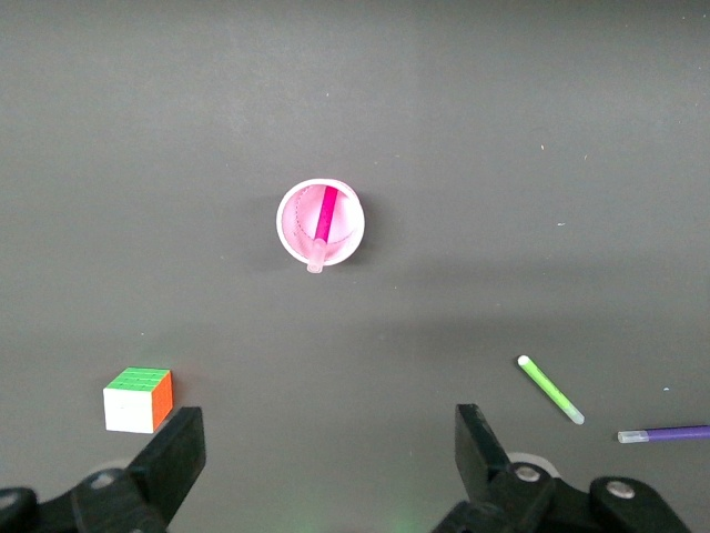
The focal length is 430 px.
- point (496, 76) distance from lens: 49 centimeters
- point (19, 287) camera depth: 57 centimeters
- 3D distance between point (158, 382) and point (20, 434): 25 centimeters
